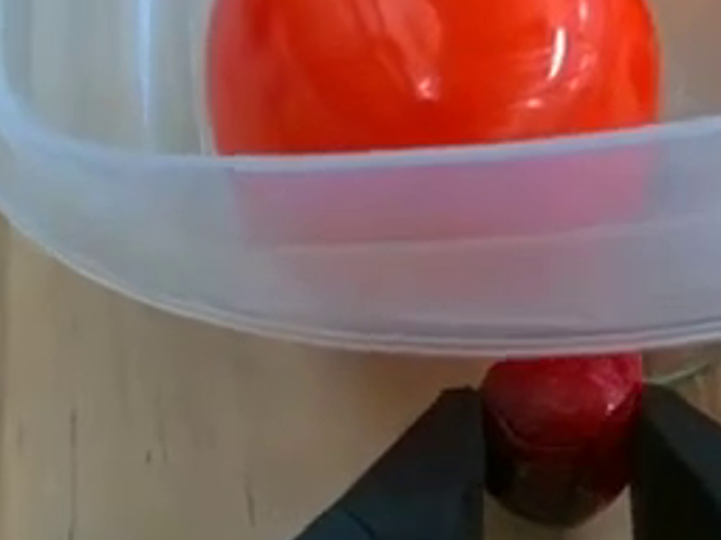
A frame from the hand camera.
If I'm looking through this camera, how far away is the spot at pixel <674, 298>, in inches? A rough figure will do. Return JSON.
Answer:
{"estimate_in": 4}
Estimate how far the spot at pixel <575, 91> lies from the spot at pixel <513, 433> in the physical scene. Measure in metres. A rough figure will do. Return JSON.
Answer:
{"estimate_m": 0.04}
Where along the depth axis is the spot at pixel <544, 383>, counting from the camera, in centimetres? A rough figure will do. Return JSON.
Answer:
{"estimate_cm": 10}
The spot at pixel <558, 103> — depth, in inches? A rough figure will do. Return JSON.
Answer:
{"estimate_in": 4}
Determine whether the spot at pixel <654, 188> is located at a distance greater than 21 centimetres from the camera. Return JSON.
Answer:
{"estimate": false}
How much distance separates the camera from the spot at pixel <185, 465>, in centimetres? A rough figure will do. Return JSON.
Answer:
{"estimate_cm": 13}
